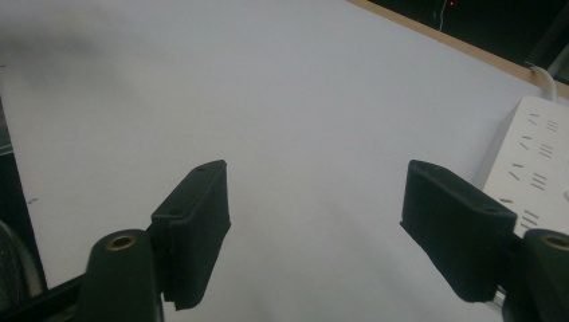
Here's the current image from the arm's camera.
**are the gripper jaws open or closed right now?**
The jaws are open, with a wide gap between them.

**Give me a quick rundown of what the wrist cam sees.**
Two dark gripper fingers reach in from the lower left and lower right over a mostly bare, pale tabletop. A white block with slotted outlets sits at the right edge with a cable at its top. The area past the table's light brown edge is dark.

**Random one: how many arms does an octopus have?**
Eight arms

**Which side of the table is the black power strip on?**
It's on the right, but the power strip is white, not black.

**In this picture, how far from the camera is pixel column 90, row 180, in millimetres? Return JSON.**
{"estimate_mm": 201}

**How far off is the strip seen at column 534, row 167 from pixel column 90, row 180, in millimetres? Return JSON.**
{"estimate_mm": 309}

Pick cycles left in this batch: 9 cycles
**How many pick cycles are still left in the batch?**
9 cycles

**For this photo, is the strip seen at column 534, row 167 or pixel column 486, row 132 closer to the camera? Return JSON.**
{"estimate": "strip seen at column 534, row 167"}

